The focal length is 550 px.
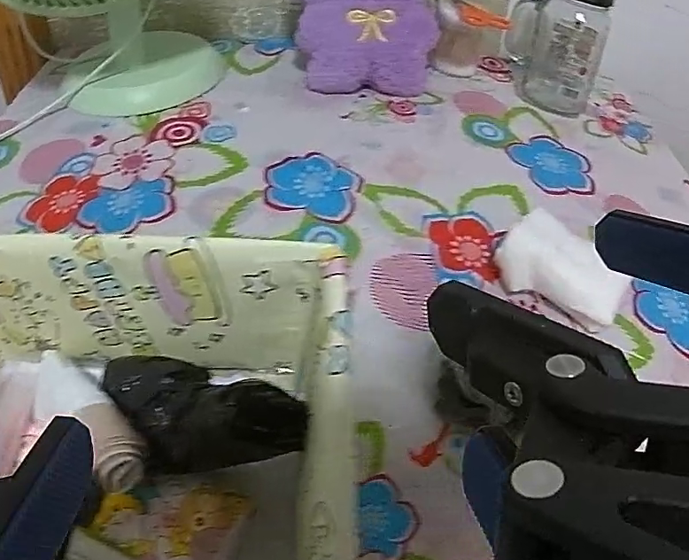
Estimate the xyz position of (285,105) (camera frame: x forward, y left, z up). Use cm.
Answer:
(48.8, 5.2, 16.3)

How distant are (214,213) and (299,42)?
22.6 centimetres

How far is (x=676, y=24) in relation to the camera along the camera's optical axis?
58.0 cm

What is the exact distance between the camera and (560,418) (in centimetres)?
8.1

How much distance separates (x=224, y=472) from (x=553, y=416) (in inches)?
6.62

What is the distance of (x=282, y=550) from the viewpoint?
0.716 feet

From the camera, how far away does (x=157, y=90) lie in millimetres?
465

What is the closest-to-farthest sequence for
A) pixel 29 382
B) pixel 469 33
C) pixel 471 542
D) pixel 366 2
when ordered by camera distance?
pixel 471 542 < pixel 29 382 < pixel 366 2 < pixel 469 33

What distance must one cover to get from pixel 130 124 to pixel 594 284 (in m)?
0.400

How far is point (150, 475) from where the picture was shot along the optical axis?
20.1 cm

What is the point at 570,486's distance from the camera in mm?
62

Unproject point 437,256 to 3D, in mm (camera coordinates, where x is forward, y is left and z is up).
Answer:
(360, -62, 15)

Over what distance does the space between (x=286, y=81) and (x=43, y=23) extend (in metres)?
0.323

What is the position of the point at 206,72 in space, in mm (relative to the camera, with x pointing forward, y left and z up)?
(497, 132, 205)

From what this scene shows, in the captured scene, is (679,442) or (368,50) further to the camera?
(368,50)

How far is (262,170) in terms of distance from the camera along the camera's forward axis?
41.2cm

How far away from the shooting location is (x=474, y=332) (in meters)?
0.115

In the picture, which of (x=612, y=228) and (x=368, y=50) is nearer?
(x=612, y=228)

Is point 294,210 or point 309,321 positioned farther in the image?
point 294,210

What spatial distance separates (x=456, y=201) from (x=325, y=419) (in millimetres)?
273

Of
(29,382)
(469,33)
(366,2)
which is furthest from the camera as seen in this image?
(469,33)

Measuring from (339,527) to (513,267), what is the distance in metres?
0.233

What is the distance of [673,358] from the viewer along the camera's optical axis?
31.8 cm
